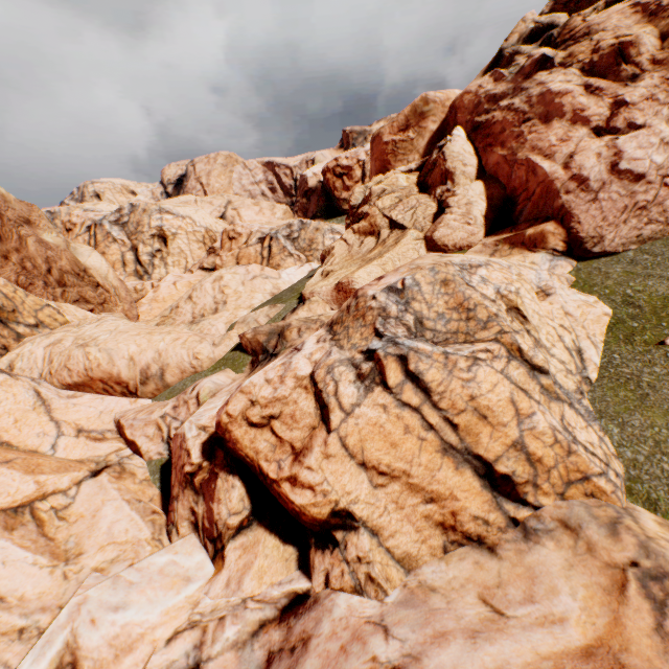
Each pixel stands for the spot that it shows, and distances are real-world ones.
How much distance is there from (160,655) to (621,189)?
1168 cm

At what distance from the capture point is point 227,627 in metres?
4.33

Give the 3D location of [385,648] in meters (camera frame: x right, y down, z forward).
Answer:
(0.51, 3.14, 3.34)

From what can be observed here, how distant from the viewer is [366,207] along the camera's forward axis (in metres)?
11.9

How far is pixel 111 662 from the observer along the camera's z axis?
4066 millimetres

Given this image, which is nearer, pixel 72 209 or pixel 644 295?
pixel 644 295

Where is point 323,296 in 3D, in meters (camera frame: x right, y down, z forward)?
(-0.33, -1.14, 10.02)

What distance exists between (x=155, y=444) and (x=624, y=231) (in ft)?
39.6

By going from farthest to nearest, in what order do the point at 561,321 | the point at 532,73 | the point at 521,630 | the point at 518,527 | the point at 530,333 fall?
the point at 532,73, the point at 561,321, the point at 530,333, the point at 518,527, the point at 521,630

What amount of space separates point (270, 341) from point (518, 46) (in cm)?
1276

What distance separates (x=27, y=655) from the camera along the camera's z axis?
408 centimetres

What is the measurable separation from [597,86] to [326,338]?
370 inches

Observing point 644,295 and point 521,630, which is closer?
point 521,630

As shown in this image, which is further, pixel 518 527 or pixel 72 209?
pixel 72 209

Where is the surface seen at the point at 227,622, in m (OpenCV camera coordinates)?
(-1.40, 3.77, 4.38)

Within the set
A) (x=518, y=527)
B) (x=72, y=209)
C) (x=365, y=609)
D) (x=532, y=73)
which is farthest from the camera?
(x=72, y=209)

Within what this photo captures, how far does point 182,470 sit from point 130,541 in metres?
1.38

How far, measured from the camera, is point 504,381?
491 cm

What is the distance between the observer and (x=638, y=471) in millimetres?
4867

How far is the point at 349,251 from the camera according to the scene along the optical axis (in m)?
11.5

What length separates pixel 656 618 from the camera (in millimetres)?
3213

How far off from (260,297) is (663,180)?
11698 millimetres

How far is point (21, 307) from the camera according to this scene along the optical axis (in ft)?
41.3
